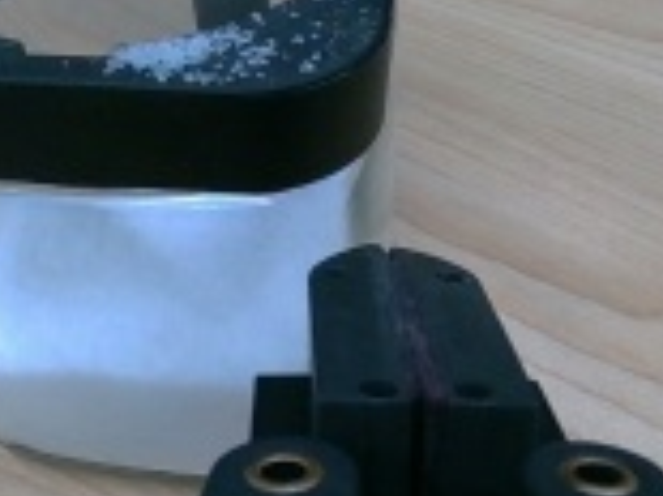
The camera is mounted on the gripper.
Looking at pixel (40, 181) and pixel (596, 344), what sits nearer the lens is pixel (40, 181).
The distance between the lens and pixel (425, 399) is 0.080 meters.
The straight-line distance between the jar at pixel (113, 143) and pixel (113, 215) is 0.022 meters.
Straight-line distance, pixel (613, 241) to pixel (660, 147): 0.039 meters.
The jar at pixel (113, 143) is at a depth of 0.107 meters.
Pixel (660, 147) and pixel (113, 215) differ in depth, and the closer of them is pixel (113, 215).
